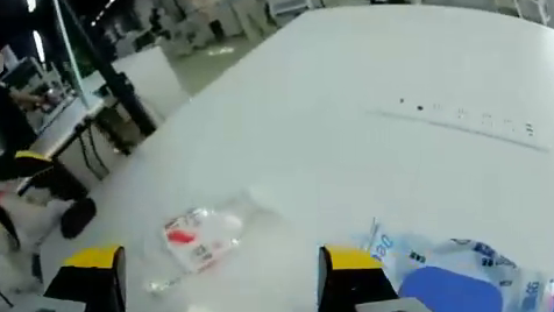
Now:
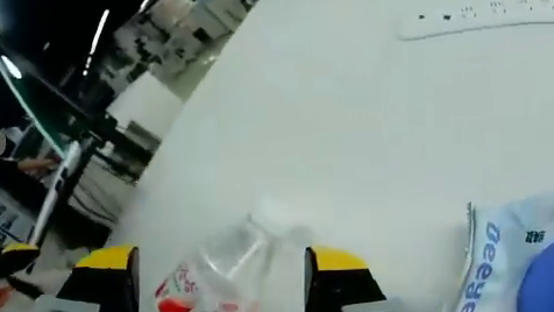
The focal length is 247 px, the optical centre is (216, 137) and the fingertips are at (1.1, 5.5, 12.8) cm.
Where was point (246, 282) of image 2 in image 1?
[230, 234]
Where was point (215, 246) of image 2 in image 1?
[206, 206]
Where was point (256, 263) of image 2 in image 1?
[239, 223]
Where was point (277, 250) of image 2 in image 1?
[254, 220]
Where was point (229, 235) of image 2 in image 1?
[216, 201]
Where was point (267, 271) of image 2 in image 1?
[242, 232]
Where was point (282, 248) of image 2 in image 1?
[258, 218]
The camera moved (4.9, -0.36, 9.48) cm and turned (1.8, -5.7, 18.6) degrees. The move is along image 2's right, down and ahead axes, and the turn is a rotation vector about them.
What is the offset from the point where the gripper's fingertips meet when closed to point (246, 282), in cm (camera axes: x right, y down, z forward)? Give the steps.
In image 1: (230, 234)
Lens distortion: too large to triangulate
Depth by eye ≈ 13.9 cm
Right of the camera ≈ 1.9 cm
Down from the camera ≈ 9.3 cm
Offset = (right, down, depth) − fingertips = (1.9, 9.3, 13.9) − (1.1, 5.5, 12.8) = (0.8, 3.8, 1.1) cm
Between the fingers? no
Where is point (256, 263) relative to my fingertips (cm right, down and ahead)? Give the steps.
In image 1: (239, 223)
Lens distortion: too large to triangulate
Depth by eye ≈ 14.3 cm
Right of the camera ≈ 2.6 cm
Down from the camera ≈ 8.1 cm
Offset = (right, down, depth) − fingertips = (2.6, 8.1, 14.3) − (1.1, 5.5, 12.8) = (1.5, 2.6, 1.5) cm
Between the fingers? no
